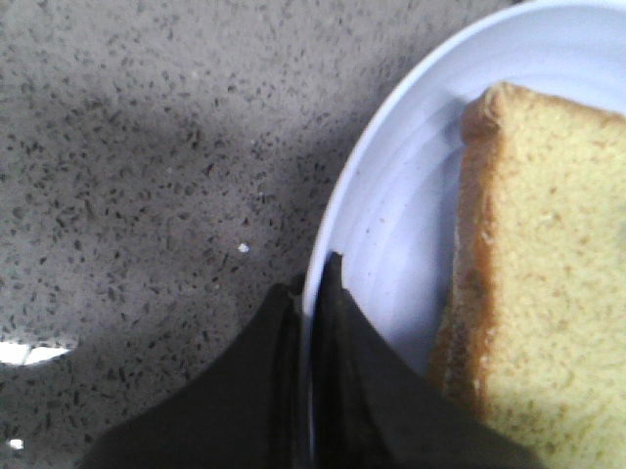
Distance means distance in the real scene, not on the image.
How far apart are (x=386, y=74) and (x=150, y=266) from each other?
10.2 cm

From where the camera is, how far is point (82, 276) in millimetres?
134

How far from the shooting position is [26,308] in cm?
12.9

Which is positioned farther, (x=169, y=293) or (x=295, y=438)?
(x=169, y=293)

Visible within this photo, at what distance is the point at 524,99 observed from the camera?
147 millimetres

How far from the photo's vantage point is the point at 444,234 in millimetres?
171

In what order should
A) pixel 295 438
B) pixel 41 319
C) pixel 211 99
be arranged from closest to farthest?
pixel 295 438
pixel 41 319
pixel 211 99

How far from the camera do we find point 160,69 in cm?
14.8

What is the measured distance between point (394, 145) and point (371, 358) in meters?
0.09

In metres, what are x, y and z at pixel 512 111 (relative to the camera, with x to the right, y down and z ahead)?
(0.060, -0.031, 0.146)

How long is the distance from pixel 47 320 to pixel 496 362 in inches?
4.87

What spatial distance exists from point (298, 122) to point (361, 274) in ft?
0.18

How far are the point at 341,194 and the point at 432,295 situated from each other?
0.05 m

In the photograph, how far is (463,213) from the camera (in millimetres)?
155

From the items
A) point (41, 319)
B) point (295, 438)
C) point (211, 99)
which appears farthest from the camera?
point (211, 99)

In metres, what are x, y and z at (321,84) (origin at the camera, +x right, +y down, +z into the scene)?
(0.003, -0.043, 0.162)

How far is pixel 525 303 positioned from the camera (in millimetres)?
140

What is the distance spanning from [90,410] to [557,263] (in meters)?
0.14

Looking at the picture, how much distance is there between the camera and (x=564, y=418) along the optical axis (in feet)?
0.46

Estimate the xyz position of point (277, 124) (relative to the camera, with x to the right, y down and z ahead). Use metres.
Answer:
(-0.012, -0.029, 0.156)

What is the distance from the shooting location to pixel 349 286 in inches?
6.12

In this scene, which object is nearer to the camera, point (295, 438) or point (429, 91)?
point (295, 438)
